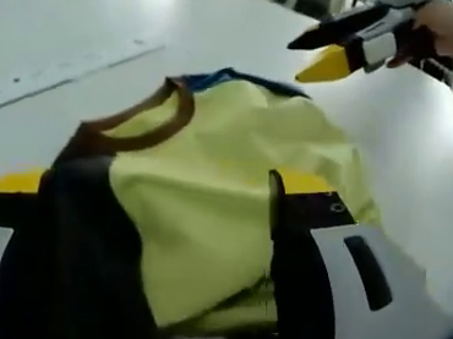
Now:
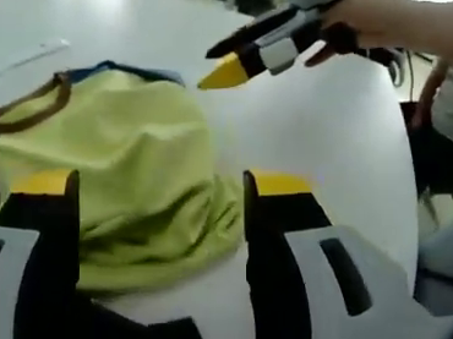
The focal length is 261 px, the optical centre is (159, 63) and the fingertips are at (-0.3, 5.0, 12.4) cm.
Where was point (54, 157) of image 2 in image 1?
[207, 184]
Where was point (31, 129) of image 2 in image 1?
[157, 146]
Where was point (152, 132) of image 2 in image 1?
[325, 155]
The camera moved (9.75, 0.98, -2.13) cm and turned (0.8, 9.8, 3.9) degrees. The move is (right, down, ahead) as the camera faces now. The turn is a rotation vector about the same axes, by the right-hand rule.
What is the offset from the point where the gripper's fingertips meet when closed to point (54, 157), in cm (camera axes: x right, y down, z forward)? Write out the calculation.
Same point in image 1: (207, 184)
Lens distortion: too large to triangulate
Estimated depth ≈ 17.6 cm
Right of the camera ≈ -7.9 cm
Down from the camera ≈ 7.0 cm
Offset = (right, down, depth) - fingertips = (-7.9, 7.0, 17.6) - (-0.3, 5.0, 12.4) = (-7.6, 2.0, 5.2) cm
Between the fingers? no
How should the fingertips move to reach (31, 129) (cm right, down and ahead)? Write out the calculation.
Same point in image 1: (157, 146)
Lens distortion: too large to triangulate
Estimated depth ≈ 23.7 cm
Right of the camera ≈ -13.1 cm
Down from the camera ≈ 6.7 cm
Offset = (right, down, depth) - fingertips = (-13.1, 6.7, 23.7) - (-0.3, 5.0, 12.4) = (-12.8, 1.7, 11.3) cm
Between the fingers? no
